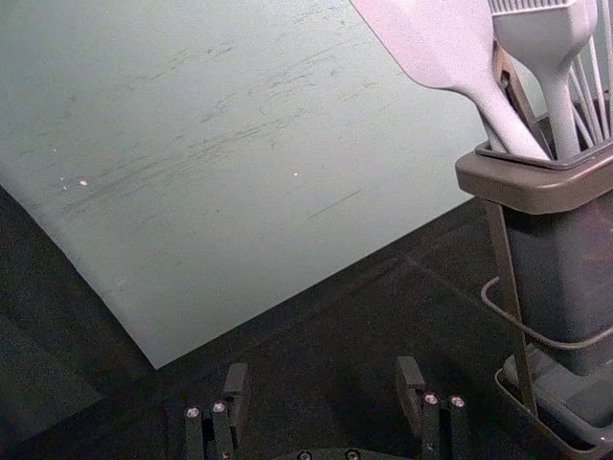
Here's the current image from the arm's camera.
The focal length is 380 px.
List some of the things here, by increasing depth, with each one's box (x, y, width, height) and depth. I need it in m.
- dark utensil holder: [456, 143, 157, 232]; 0.143 m
- brown tongs: [488, 42, 64, 115]; 0.151 m

